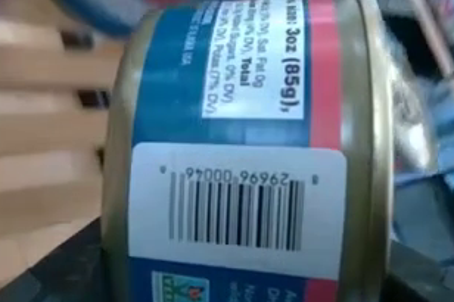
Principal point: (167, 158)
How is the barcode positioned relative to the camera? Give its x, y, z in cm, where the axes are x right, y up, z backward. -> (1.1, -0.9, -7.4)
